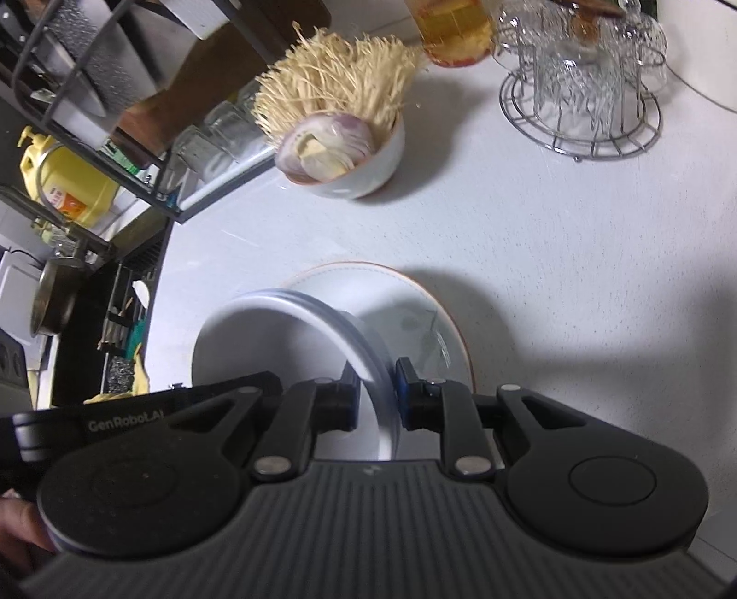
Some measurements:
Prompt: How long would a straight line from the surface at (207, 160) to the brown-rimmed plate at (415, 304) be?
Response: 17.3 inches

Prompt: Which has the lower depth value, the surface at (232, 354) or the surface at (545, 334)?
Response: the surface at (232, 354)

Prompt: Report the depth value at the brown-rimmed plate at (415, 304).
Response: 8.3 inches

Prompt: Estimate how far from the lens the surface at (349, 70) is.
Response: 10.3 inches

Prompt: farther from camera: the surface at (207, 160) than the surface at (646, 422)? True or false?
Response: true

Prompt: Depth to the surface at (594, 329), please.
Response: 7.6 inches

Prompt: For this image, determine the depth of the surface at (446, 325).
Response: 7.7 inches

